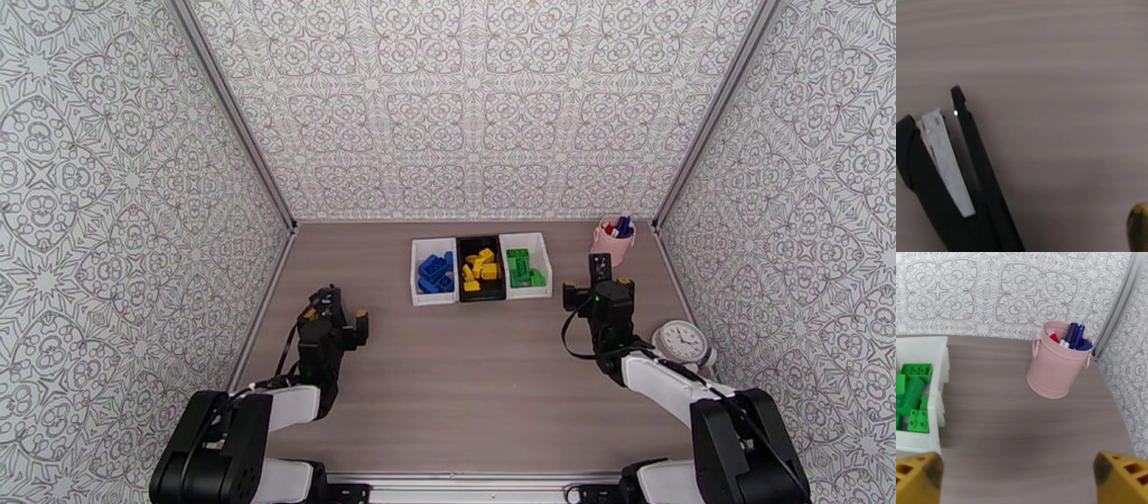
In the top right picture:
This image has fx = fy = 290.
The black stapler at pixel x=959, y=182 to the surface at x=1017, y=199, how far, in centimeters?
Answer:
4.4 cm.
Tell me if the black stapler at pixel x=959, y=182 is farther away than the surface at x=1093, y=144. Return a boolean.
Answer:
False
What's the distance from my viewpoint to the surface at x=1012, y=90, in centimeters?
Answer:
25.8 cm.
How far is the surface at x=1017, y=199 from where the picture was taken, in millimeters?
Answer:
199 mm.
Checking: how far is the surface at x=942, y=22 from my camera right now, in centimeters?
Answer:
33.9 cm.
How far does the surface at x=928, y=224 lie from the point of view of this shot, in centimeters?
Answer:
19.1 cm.
